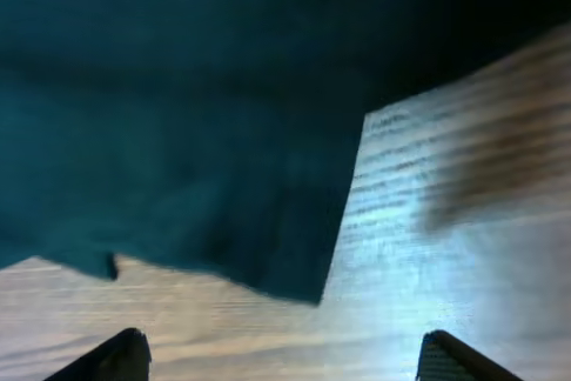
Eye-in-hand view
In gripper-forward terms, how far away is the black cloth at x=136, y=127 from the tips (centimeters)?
4.5
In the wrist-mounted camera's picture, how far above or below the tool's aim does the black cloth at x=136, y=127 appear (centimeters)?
up by 4.6
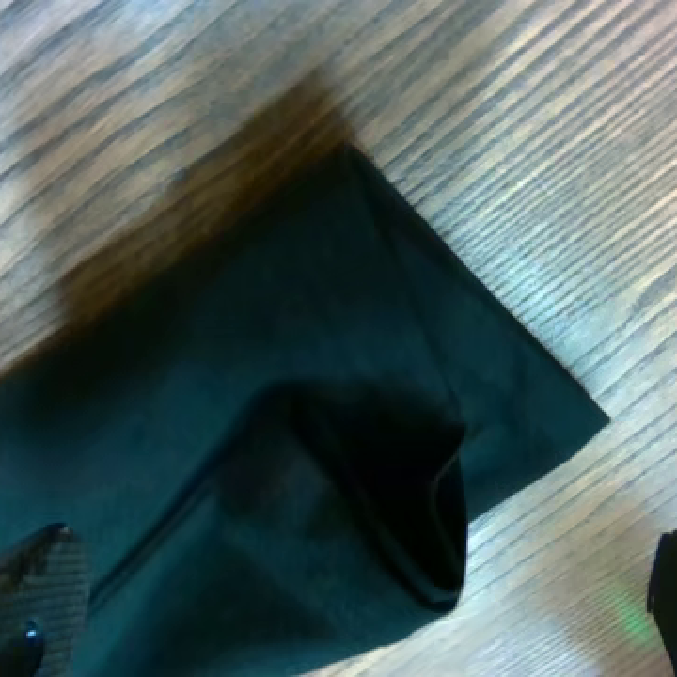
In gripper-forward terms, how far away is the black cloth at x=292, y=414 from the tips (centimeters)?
7.1
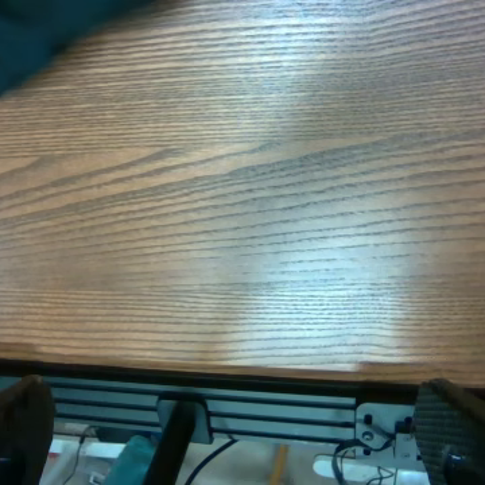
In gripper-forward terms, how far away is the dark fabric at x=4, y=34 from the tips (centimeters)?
25.7
